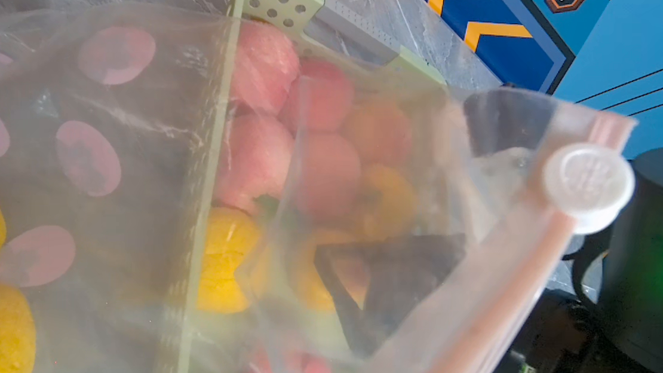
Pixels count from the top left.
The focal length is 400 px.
**Across, is the red fruit at <266, 63> bigger than 10 centimetres?**
No.

**Find the distance between the red fruit at <266, 63> and the camera. [centimetres] Roughly is fine. Don't use digits.**
Twenty-eight centimetres.

